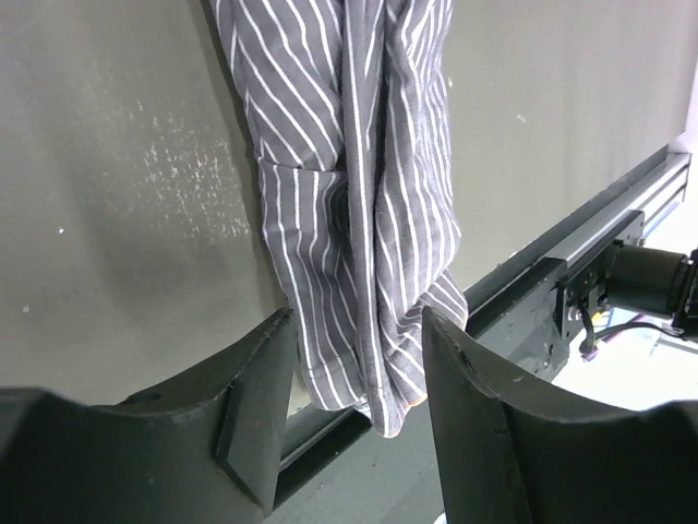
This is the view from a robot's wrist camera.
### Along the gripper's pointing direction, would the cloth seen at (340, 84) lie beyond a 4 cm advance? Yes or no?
yes

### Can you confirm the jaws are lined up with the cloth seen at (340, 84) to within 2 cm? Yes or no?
no

